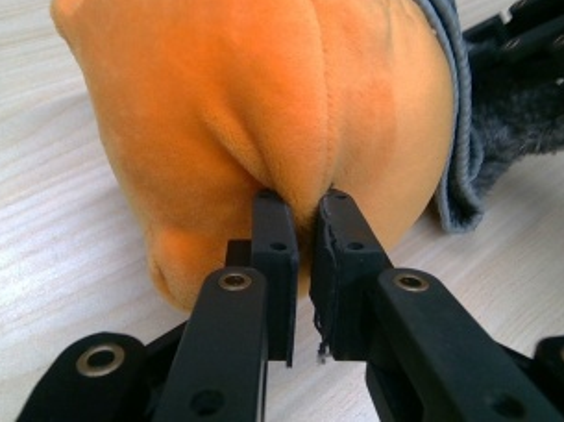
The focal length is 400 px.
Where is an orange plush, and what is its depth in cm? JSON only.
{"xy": [259, 97], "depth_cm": 8.7}
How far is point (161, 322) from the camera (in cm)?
15.5
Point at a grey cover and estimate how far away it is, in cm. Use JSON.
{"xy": [465, 152], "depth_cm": 17.4}
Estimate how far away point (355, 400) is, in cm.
15.4
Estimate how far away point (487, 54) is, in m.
0.168
